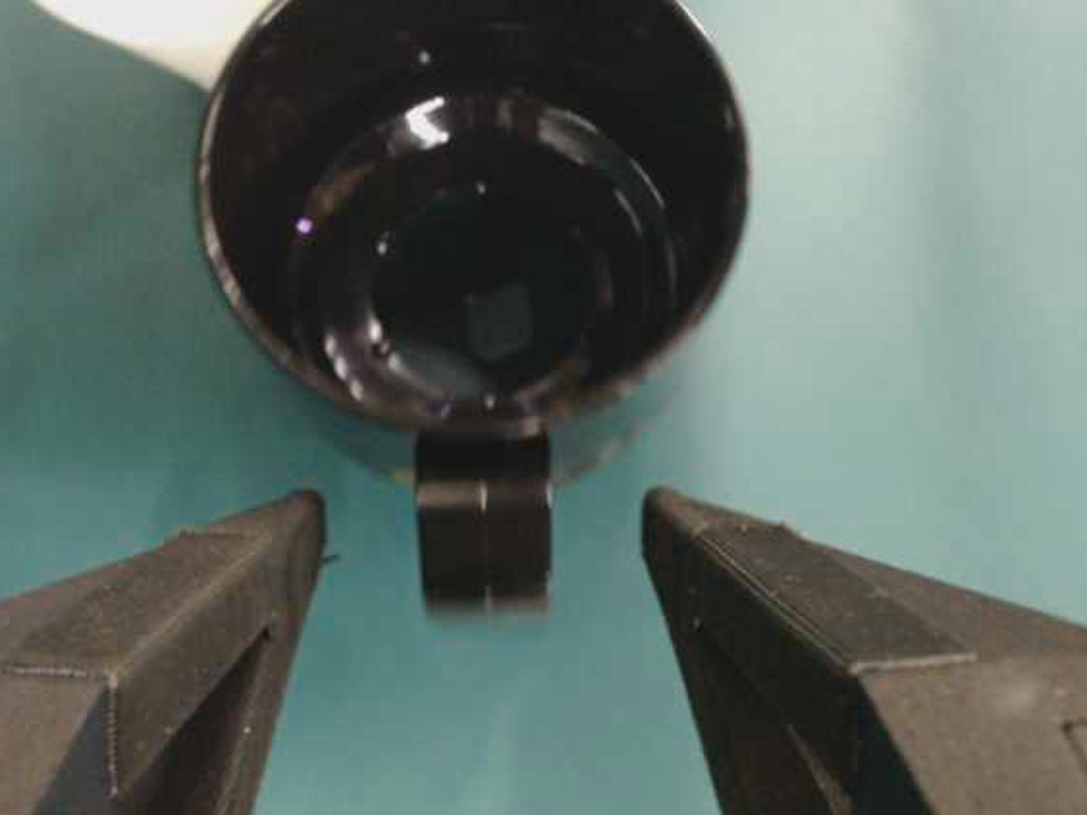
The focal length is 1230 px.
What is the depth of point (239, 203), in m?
0.175
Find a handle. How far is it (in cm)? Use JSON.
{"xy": [482, 538], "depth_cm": 14.6}
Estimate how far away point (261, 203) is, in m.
0.182
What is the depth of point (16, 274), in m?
0.221
